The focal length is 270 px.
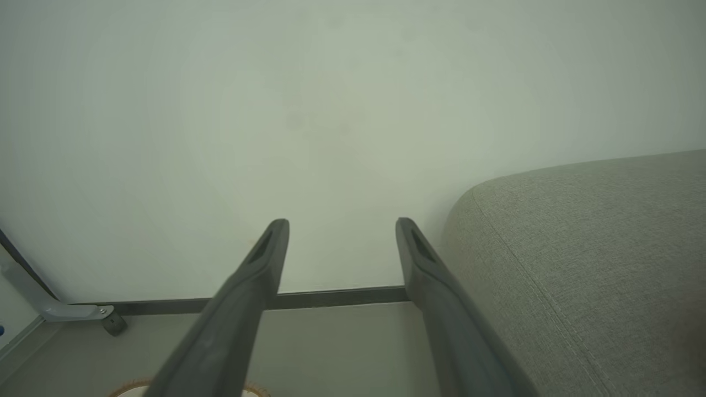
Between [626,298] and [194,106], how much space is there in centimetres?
57.6

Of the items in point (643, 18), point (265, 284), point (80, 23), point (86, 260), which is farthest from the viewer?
point (86, 260)

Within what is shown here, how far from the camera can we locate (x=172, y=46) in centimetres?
39.1

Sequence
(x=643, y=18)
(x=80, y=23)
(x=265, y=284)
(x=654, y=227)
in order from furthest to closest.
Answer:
1. (x=80, y=23)
2. (x=643, y=18)
3. (x=654, y=227)
4. (x=265, y=284)

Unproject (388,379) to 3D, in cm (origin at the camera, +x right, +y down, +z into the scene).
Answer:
(6.3, 29.2, 49.1)

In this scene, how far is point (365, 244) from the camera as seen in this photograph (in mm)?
551

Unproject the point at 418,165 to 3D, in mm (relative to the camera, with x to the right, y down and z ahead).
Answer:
(109, -95, 456)

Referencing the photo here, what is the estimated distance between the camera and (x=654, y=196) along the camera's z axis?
248mm

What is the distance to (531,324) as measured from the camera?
8.50 inches

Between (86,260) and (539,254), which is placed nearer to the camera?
(539,254)

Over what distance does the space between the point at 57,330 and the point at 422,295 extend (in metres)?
1.089

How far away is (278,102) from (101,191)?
0.428 metres

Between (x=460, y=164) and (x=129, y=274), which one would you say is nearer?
(x=460, y=164)

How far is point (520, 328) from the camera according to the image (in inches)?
8.87

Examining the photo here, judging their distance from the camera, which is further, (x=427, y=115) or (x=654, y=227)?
(x=427, y=115)

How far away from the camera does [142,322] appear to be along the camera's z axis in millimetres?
693

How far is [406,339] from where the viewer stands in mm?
548

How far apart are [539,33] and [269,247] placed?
45.5 centimetres

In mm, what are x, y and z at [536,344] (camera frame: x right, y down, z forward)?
(142, 96, 206)

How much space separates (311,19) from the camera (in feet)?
1.195

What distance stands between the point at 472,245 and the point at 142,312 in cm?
83.8

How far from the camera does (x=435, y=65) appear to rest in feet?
1.245

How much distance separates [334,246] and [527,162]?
1.237 feet
